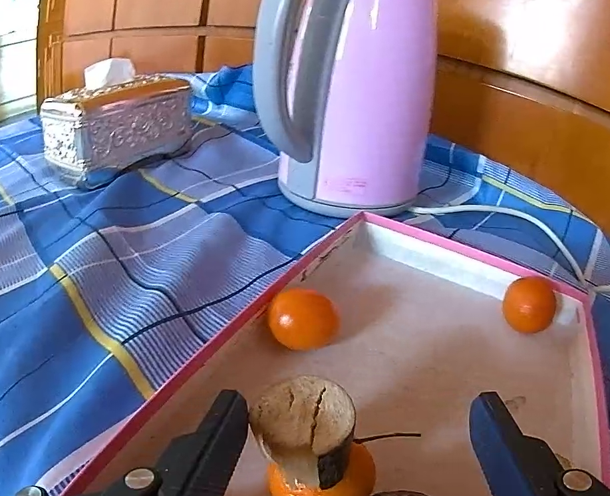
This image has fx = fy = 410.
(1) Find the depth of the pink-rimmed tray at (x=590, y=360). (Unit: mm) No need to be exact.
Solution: 193 mm
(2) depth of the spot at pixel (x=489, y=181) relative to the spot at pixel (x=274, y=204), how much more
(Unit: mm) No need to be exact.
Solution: 79 mm
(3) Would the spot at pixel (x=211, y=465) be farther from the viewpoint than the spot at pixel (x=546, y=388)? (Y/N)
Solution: N
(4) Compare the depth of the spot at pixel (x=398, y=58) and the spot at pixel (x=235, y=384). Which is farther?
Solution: The spot at pixel (x=398, y=58)
